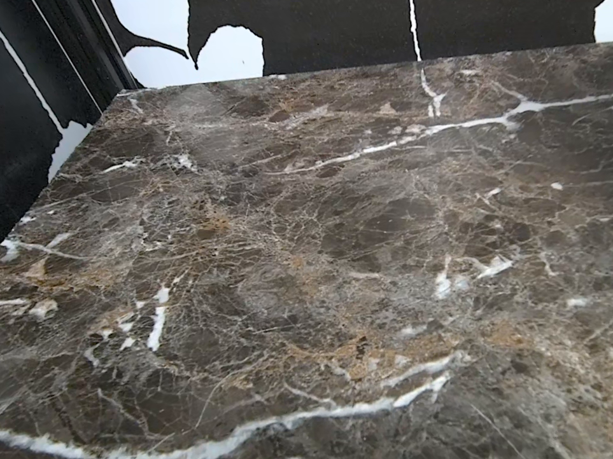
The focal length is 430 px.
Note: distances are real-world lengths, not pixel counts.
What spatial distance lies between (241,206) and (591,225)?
0.209m

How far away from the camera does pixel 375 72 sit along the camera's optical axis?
37.9 centimetres

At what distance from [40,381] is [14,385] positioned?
1.3 centimetres

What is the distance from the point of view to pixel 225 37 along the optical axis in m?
0.433

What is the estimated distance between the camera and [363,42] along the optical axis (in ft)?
1.349

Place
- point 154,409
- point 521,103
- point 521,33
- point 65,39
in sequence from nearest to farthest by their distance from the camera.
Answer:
point 154,409
point 521,103
point 521,33
point 65,39

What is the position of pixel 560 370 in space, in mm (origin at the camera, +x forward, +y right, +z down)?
(161, 107, 56)

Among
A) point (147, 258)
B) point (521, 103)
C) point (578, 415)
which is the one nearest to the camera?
point (578, 415)

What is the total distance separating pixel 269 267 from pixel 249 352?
51 millimetres

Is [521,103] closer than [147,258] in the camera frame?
No

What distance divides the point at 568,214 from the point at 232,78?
34.6 cm

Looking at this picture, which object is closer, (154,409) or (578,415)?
(578,415)

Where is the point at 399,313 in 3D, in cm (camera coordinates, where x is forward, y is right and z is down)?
(20.3, 4.6, 3.9)

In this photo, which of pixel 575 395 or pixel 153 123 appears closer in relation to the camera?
pixel 575 395

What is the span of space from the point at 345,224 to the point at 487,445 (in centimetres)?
14.0

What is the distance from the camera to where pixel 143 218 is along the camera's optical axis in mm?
304

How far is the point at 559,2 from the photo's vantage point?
359mm

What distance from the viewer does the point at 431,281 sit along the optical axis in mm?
211

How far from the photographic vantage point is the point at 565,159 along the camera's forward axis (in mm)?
251

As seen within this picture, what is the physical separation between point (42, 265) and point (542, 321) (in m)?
0.288

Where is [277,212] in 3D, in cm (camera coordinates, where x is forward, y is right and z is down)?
(27.8, -1.6, -0.9)

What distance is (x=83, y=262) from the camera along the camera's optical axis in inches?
11.21

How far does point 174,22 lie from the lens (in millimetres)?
433
